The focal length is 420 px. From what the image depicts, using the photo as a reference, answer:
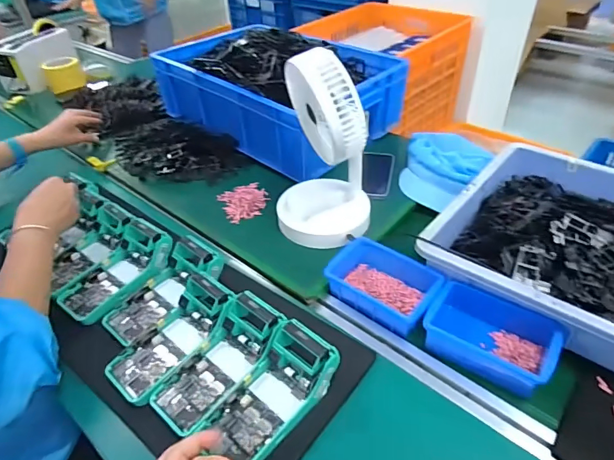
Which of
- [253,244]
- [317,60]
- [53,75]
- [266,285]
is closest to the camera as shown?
[317,60]

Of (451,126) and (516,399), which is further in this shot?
(451,126)

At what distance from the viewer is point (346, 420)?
0.481 m

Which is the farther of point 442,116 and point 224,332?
point 442,116

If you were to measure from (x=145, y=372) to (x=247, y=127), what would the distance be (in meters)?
0.504

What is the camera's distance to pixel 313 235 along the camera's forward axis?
26.67 inches

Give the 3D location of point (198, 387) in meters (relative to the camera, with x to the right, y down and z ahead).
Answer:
(-0.129, 0.187, 0.496)

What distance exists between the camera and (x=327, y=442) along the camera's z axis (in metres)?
0.465

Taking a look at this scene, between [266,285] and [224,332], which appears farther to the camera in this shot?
[266,285]

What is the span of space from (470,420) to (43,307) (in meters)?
0.543

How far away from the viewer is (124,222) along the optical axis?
26.19 inches

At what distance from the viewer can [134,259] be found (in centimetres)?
65.8

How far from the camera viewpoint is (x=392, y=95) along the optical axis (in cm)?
88.0

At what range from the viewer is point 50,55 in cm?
122.9

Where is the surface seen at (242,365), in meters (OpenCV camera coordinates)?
(-0.081, 0.169, 0.523)

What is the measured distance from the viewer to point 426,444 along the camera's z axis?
0.477 m

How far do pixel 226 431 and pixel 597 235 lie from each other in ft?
1.832

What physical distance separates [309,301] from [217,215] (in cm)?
24.7

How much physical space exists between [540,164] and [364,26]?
1044mm

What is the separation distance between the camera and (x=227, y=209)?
754 mm

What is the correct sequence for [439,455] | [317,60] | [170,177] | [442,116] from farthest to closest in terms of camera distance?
[442,116] > [170,177] > [317,60] > [439,455]

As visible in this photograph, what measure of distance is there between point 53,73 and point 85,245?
2.416ft

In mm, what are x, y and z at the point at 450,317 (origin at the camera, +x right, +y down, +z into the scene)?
(205, 125, 597)
